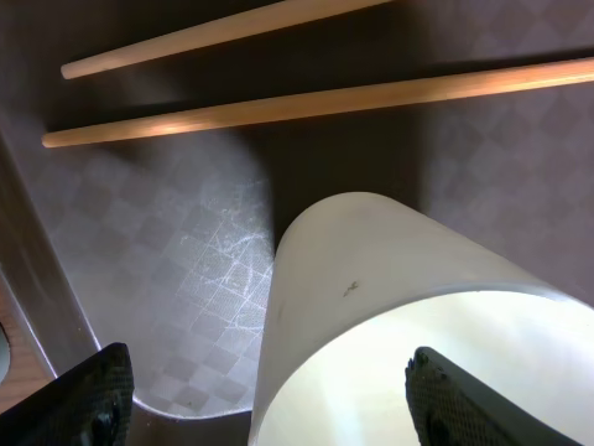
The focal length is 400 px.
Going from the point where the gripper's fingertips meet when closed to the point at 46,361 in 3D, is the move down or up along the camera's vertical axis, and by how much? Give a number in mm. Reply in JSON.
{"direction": "down", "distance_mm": 20}

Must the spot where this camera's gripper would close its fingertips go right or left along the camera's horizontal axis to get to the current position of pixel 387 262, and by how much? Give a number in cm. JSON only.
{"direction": "right", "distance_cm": 2.6}

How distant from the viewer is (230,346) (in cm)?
16.6

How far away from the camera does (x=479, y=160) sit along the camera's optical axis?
149 mm

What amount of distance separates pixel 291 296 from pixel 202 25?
86mm

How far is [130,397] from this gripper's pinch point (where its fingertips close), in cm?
3.6

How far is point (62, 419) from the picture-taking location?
6.4cm

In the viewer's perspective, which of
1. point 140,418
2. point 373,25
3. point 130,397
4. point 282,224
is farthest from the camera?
point 140,418

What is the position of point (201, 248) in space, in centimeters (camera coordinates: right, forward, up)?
(-3.6, 14.8, -0.9)

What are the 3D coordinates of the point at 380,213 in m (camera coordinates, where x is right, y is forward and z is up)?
(0.024, 0.120, 0.003)

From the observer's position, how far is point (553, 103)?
145 mm

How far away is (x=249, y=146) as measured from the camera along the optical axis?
137mm

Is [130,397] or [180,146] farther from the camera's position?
[180,146]

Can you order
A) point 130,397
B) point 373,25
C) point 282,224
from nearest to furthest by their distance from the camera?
point 130,397 → point 373,25 → point 282,224

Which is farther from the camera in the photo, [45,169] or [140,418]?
[140,418]

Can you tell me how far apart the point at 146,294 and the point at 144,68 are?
0.08 meters

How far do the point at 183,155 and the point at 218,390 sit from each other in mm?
104

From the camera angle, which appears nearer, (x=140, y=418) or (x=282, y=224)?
(x=282, y=224)

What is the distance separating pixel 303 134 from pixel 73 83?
7.6 centimetres

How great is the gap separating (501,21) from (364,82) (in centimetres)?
4.7

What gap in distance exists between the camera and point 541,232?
0.538 ft

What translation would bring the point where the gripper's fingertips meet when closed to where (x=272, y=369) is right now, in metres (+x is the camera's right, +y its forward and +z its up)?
(0.002, -0.016, 0.005)

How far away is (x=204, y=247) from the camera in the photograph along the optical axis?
0.487ft

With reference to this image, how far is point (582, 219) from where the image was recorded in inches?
6.46

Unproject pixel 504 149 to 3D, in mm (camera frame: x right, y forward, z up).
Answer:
(74, 149, 27)

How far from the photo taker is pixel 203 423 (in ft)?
0.59

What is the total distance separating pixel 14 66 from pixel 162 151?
0.168ft
